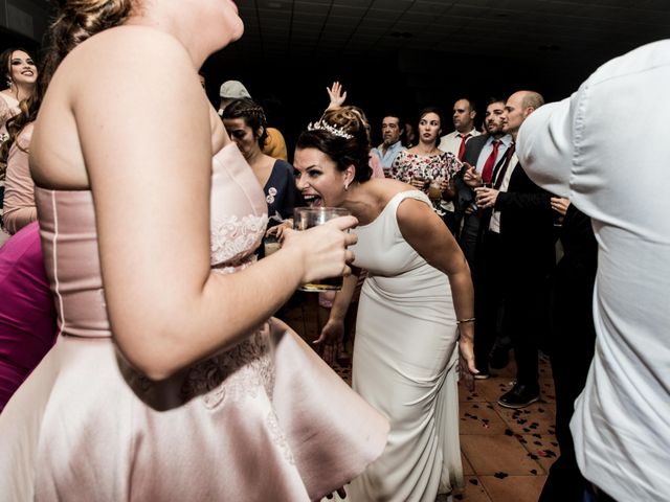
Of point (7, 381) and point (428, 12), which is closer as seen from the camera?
point (7, 381)

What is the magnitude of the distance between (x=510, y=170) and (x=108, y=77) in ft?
11.2

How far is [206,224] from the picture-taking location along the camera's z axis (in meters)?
0.59

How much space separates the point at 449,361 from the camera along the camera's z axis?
224cm

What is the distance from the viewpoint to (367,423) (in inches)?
37.4

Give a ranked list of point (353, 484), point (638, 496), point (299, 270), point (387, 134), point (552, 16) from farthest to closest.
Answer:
1. point (552, 16)
2. point (387, 134)
3. point (353, 484)
4. point (638, 496)
5. point (299, 270)

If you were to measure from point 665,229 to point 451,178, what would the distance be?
4092mm

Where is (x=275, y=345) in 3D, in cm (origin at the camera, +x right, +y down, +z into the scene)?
(-11, 18, 94)

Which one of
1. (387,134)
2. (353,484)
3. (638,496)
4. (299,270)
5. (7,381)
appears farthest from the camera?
(387,134)

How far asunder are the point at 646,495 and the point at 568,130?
62 cm

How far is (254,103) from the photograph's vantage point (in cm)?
339

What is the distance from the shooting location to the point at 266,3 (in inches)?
337

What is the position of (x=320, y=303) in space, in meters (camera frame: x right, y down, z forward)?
(-0.11, 0.41, 3.93)

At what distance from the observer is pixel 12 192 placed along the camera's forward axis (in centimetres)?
208

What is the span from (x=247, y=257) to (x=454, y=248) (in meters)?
1.35

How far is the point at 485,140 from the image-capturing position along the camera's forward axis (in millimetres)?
4551

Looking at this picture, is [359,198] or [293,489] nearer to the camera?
[293,489]

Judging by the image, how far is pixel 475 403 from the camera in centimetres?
327

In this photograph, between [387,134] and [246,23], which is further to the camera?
[246,23]

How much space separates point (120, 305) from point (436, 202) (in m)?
4.07

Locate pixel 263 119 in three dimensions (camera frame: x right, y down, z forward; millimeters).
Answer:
(-477, -874, 3371)

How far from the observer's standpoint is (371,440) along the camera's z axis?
3.08 ft

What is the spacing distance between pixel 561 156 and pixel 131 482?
0.84 metres
